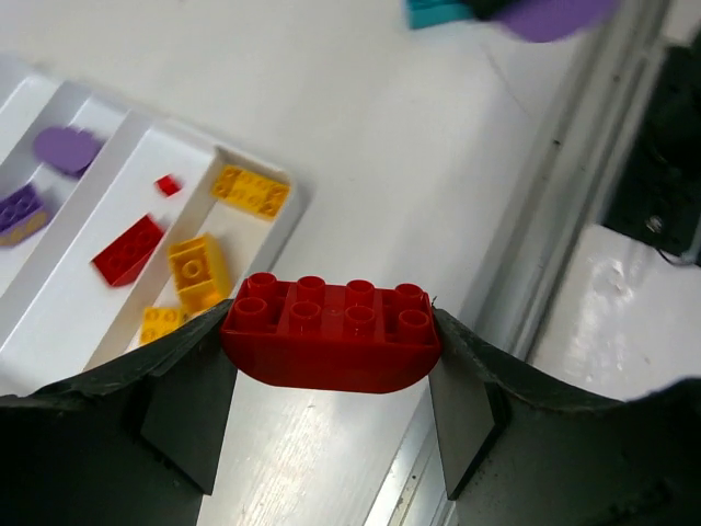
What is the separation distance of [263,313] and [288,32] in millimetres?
407

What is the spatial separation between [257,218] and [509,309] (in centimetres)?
23.4

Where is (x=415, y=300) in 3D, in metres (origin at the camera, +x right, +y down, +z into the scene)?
(0.021, 0.011, 0.138)

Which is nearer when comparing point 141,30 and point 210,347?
point 210,347

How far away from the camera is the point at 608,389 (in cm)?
33.6

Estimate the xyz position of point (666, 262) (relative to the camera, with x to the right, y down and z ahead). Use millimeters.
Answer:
(265, -4, 356)

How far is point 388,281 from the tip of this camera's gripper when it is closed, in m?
0.224

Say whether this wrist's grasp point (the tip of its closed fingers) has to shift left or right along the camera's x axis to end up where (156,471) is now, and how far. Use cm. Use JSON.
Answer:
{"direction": "left", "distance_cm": 3.2}

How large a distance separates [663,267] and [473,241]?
0.515 ft

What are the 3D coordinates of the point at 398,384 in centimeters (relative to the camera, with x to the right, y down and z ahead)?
(1.4, 3.5, 12.9)

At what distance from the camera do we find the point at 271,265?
1.239ft

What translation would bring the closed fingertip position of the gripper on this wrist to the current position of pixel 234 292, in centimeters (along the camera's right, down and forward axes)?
(-8.9, 0.4, 20.3)

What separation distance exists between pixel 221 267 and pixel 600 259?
0.319m

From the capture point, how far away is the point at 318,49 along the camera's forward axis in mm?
432

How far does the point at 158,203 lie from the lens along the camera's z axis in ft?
1.299

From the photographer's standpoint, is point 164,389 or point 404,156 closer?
point 164,389

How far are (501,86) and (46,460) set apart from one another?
0.448 meters

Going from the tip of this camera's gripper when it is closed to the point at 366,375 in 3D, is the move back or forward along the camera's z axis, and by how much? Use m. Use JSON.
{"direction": "back", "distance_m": 0.022}

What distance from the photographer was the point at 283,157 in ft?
1.325

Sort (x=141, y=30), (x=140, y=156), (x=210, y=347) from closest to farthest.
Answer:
1. (x=210, y=347)
2. (x=140, y=156)
3. (x=141, y=30)

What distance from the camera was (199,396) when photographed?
106 millimetres

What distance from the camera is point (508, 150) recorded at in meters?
0.394

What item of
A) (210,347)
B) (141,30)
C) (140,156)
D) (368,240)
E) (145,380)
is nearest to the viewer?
(145,380)

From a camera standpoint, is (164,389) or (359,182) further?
(359,182)

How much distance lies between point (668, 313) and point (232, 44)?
0.475 metres

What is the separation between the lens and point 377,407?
34.5 centimetres

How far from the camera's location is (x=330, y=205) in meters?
0.390
